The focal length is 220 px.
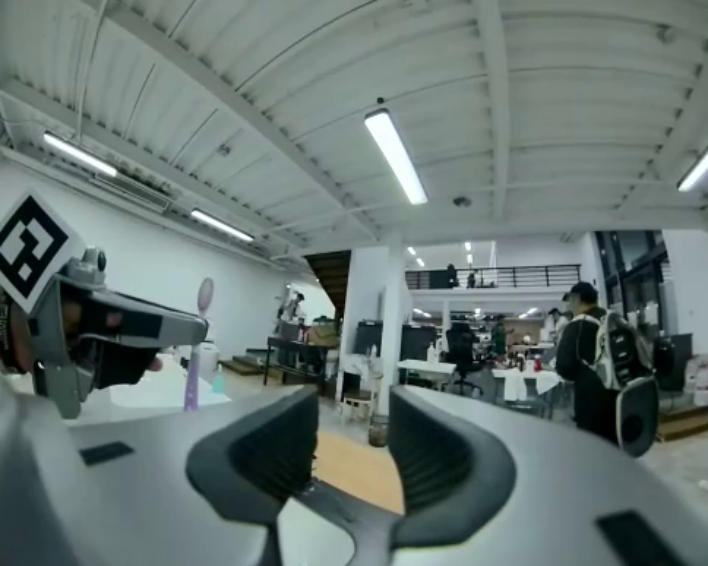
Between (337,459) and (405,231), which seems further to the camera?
(405,231)

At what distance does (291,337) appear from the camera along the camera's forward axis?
13.738 ft

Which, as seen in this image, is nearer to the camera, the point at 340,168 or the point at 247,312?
the point at 340,168

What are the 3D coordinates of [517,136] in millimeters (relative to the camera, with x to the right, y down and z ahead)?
(1469, -1307, 1482)

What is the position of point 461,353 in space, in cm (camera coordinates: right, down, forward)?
(178.0, 117.7, 338.2)

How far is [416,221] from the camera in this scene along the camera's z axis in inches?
131.39

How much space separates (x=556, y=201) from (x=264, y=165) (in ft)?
12.202

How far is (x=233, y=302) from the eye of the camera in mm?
4831

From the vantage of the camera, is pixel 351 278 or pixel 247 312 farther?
pixel 247 312

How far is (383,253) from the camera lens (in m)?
4.913

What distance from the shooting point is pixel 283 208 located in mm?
3352

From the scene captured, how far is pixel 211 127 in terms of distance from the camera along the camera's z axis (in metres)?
1.732

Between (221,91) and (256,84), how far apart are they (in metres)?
0.290

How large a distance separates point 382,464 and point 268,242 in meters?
4.527

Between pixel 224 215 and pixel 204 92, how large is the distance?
2770mm

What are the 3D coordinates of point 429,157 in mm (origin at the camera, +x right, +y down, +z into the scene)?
(764, -1274, 1983)

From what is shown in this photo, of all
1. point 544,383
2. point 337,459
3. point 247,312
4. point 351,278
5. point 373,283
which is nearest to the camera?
point 337,459

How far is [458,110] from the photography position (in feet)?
4.572

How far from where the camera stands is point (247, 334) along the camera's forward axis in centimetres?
511.4

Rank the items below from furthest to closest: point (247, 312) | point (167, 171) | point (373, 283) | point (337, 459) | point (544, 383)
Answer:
point (247, 312) > point (373, 283) > point (167, 171) > point (544, 383) > point (337, 459)

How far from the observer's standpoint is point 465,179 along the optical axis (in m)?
2.192

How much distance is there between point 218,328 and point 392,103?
5185mm

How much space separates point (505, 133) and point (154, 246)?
5535 mm
